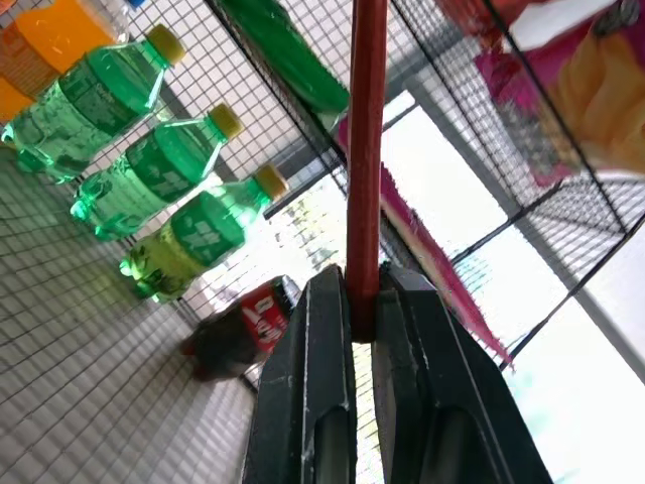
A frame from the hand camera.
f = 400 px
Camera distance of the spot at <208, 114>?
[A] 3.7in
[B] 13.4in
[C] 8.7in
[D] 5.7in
[B] 13.4in
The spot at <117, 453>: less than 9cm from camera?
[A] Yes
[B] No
[B] No
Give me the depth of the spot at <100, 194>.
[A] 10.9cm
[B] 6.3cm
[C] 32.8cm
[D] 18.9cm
[C] 32.8cm
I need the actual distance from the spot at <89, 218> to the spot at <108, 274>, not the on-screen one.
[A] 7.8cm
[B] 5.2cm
[B] 5.2cm
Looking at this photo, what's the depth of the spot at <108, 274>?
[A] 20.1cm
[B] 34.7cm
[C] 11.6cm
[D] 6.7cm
[B] 34.7cm
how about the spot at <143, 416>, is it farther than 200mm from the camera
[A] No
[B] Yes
[B] Yes
